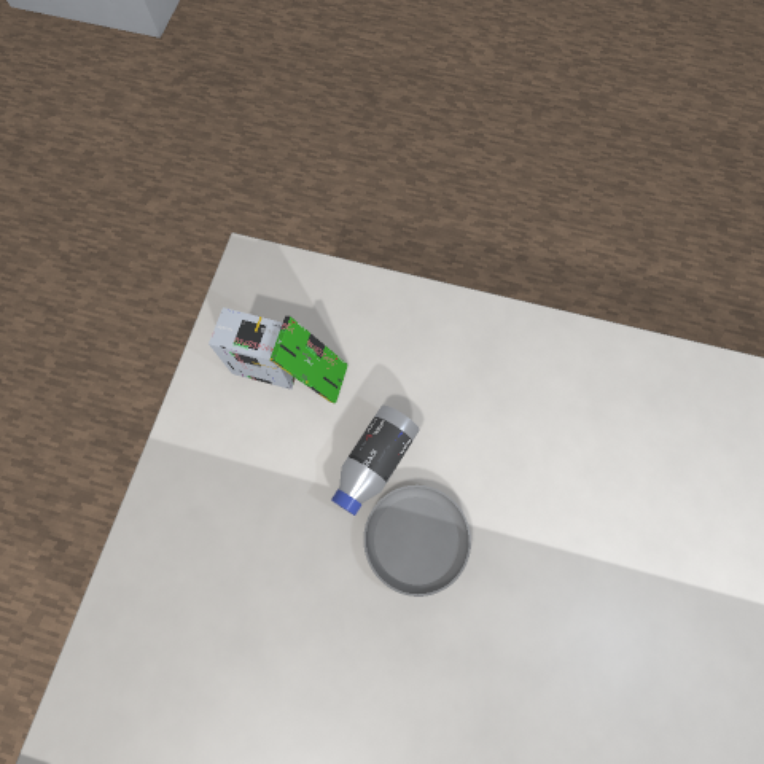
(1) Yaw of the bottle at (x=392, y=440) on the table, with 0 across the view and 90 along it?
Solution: About 58 deg
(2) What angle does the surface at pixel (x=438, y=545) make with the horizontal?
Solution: About 0 deg
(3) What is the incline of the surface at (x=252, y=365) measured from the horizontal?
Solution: About 90 deg
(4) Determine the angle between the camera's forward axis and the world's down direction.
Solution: About 18 deg
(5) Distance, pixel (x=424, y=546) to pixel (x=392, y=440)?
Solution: About 12 cm
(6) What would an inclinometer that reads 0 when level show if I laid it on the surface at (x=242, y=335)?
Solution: About 0 deg
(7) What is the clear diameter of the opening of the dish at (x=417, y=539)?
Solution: About 11 cm
